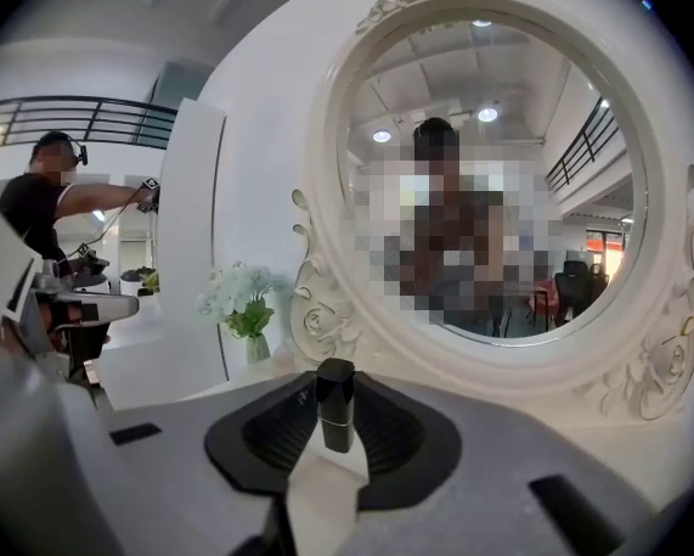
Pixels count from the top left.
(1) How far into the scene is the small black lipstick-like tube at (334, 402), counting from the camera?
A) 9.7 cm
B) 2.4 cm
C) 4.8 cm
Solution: A) 9.7 cm
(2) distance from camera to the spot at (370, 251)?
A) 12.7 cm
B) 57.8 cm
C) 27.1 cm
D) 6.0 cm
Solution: C) 27.1 cm
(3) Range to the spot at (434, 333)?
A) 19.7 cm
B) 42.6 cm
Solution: A) 19.7 cm
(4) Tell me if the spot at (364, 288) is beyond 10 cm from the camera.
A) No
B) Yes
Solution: B) Yes
